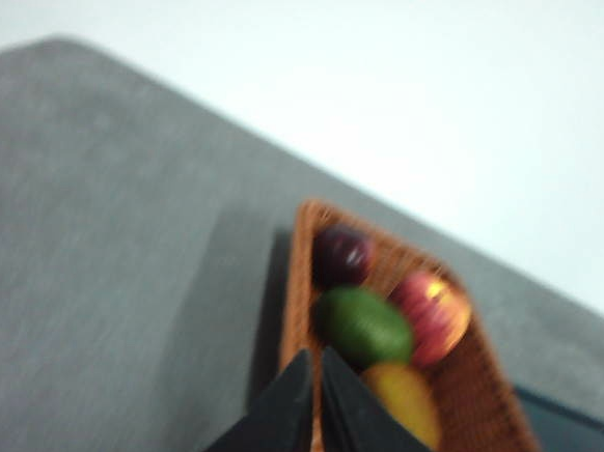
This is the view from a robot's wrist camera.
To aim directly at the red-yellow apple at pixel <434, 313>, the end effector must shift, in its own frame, down.
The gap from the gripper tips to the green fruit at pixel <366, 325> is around 9.1 in.
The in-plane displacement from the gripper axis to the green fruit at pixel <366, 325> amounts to 1.4 in to the right and 4.1 in down.
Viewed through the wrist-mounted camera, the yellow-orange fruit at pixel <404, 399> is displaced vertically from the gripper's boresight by 4.9 in down.
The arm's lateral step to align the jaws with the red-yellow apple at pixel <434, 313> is 3.7 in to the right.
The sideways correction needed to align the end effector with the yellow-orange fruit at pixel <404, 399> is 2.1 in to the right.
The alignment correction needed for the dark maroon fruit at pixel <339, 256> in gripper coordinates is 0.7 in to the right and 3.2 in down.
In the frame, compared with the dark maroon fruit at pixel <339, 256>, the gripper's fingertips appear lower.
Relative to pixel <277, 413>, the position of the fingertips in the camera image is higher.
